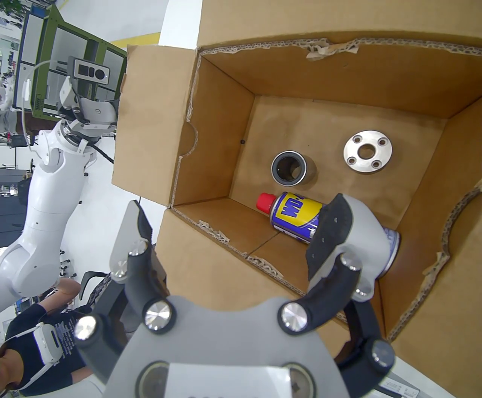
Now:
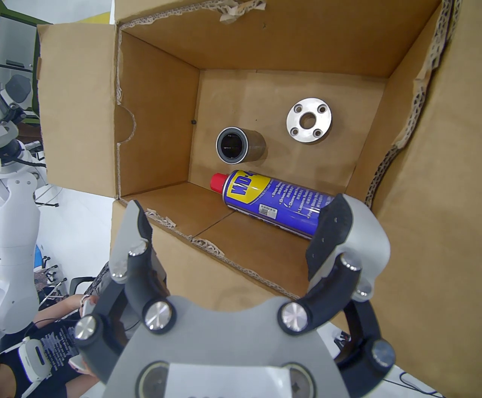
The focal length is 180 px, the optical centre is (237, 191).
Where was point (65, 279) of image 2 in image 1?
[75, 274]
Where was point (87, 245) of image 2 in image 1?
[102, 243]
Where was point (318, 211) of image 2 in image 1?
hidden
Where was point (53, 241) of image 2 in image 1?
[70, 236]
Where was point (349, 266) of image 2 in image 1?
on the gripper
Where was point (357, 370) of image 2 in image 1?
on the gripper
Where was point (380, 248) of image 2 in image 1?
on the gripper
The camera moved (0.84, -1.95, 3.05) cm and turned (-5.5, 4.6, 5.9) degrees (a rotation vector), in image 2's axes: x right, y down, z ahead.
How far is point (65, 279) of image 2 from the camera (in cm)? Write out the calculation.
Same point in image 1: (75, 274)
Lens distortion: too large to triangulate
Estimated depth ~ 268.3 cm
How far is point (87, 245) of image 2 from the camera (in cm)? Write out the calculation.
Same point in image 1: (102, 243)
Lens distortion: too large to triangulate
Estimated depth ~ 219.1 cm
